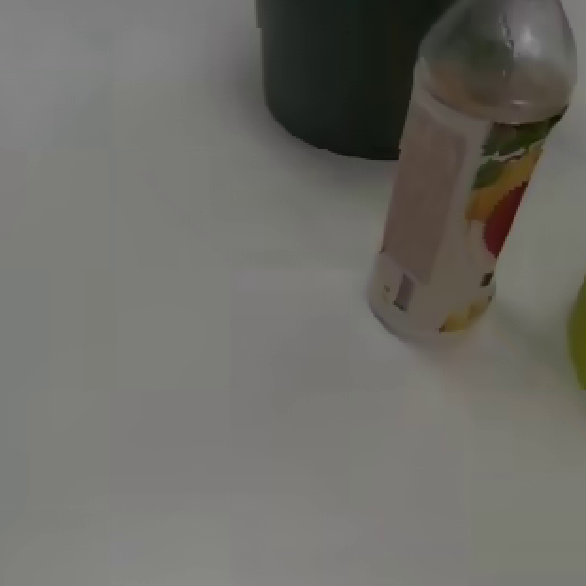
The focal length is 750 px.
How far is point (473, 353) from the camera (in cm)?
40.8
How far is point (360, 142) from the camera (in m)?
0.491
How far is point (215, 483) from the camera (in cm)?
34.2
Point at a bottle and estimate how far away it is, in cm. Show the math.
Position in the image: (485, 95)
Edge pixels: (412, 90), (546, 135)
Apparent span = sqrt((546 - 412)**2 + (135 - 90)**2) = 141 px
Physical span ~ 5.8 cm
Distance from the camera = focal length * physical span / apparent span = 750 * 5.8 / 141 = 30.9 cm
